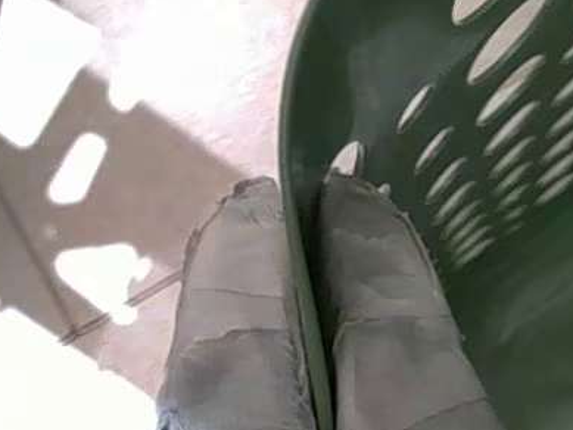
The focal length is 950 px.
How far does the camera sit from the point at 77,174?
0.441 metres

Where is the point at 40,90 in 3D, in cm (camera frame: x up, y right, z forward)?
(5.9, -11.8, 44.4)

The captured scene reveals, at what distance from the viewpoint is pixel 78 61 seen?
44.1 centimetres

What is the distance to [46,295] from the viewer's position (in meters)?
0.443

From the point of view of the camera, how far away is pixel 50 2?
443mm

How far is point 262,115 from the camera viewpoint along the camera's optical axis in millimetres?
430

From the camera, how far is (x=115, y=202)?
43.9 cm

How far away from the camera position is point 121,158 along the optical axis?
0.438 metres

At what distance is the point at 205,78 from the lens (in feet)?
1.420

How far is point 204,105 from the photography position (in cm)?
43.3
